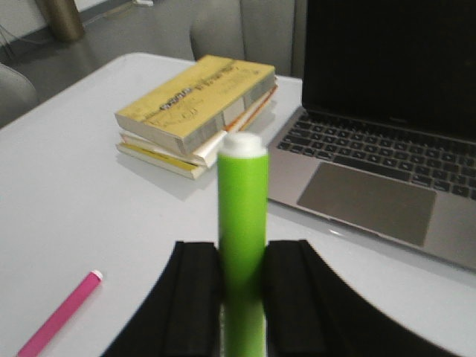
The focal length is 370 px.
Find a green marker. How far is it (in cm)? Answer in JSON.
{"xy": [242, 155], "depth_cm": 9.5}
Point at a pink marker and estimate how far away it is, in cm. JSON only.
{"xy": [76, 297], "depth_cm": 36.4}
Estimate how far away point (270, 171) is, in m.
0.483
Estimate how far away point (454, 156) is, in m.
0.463
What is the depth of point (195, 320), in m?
0.078
